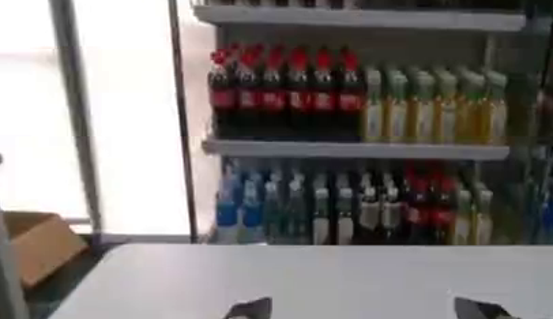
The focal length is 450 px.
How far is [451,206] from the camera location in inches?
51.72

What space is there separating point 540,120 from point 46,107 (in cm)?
189.2

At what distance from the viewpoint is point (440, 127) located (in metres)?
1.26

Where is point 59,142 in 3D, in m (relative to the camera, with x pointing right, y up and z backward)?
(-0.920, 0.066, -2.083)

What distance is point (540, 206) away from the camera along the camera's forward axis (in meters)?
1.15

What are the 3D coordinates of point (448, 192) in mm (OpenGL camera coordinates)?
(518, -99, -1290)

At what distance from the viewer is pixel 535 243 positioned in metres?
1.19

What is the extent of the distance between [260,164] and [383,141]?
0.45 meters

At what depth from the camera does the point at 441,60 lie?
60.70 inches

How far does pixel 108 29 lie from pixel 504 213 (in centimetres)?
162.9

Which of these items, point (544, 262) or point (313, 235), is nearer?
point (544, 262)

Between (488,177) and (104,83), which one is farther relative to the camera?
(104,83)

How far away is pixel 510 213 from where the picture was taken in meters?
1.25

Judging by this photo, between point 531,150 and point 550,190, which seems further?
point 550,190

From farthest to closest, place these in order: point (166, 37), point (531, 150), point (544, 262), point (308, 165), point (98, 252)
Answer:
point (98, 252) → point (166, 37) → point (308, 165) → point (531, 150) → point (544, 262)

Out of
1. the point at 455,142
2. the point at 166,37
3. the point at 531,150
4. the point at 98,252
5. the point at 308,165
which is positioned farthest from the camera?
the point at 98,252

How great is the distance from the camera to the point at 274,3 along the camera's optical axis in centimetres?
124.7

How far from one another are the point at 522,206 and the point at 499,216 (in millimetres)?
132

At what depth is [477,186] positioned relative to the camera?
1347mm

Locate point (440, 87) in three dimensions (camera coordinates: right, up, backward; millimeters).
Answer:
(470, 205, -1252)

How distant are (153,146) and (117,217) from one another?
0.39 m

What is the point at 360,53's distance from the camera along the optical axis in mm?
1544

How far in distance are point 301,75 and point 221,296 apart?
89.8 cm
